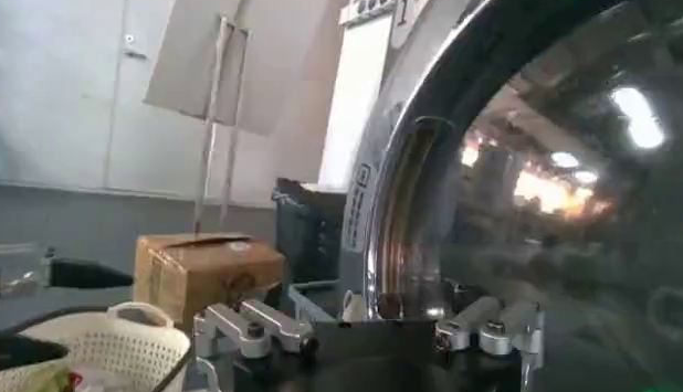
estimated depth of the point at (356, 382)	12 cm.
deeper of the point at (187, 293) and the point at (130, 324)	The point at (187, 293).
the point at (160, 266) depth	96 cm.
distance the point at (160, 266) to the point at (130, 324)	37 cm.
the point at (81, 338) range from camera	60 cm.
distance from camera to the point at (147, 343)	61 cm.
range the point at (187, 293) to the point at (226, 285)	11 cm.
